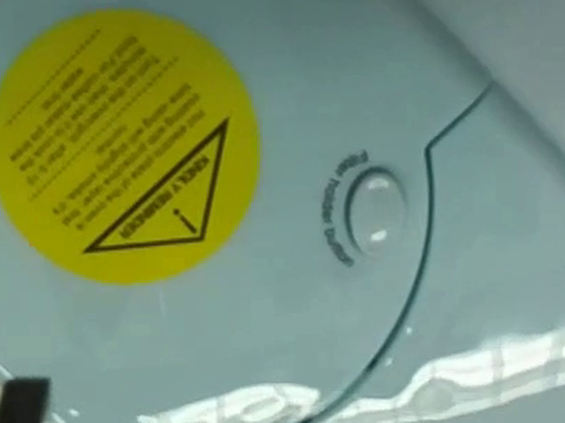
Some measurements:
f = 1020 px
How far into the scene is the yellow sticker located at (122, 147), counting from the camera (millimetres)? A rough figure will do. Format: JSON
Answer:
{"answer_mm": 237}
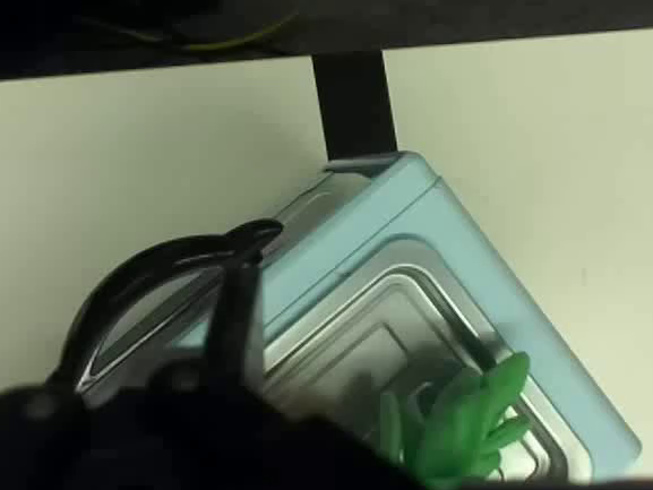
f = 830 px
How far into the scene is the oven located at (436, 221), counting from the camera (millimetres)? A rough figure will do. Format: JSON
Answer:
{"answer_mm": 366}
